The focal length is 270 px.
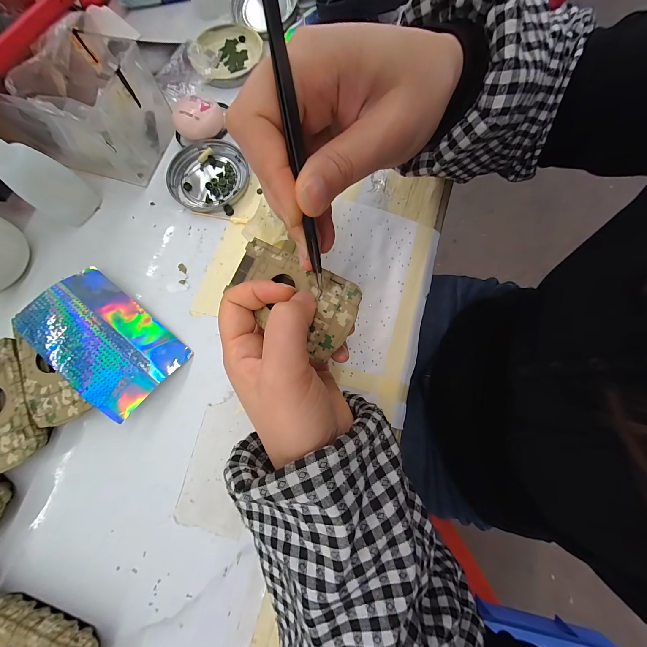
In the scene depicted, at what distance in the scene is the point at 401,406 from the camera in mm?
229

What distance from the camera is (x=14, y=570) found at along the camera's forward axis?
20.5 cm

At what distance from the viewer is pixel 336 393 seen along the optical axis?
179 millimetres

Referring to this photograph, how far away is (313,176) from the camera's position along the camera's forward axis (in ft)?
0.365

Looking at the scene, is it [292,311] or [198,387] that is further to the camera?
[198,387]

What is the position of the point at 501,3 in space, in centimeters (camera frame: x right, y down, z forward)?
(8.6, -15.4, 13.1)

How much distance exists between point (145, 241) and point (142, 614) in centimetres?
30.2

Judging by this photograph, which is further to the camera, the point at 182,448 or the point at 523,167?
the point at 523,167

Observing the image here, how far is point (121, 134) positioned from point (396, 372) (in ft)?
1.042

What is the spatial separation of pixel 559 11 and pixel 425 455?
0.457m

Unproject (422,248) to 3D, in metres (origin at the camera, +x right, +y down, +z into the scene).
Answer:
(0.092, -0.070, 0.253)

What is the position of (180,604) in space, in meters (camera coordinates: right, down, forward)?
(-0.104, 0.205, 0.198)

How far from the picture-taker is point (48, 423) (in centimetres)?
20.9

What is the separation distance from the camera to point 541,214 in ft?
3.158

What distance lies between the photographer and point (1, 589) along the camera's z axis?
20.0 centimetres

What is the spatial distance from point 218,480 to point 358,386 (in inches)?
5.28

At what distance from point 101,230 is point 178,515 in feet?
0.883

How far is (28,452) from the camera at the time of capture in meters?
0.205

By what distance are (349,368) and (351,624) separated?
146 mm

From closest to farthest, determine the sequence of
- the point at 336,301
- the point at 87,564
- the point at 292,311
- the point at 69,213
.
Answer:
the point at 292,311
the point at 336,301
the point at 87,564
the point at 69,213

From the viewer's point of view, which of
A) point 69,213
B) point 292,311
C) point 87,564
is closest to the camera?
point 292,311

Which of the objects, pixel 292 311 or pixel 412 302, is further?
pixel 412 302

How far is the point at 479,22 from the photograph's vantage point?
0.479ft
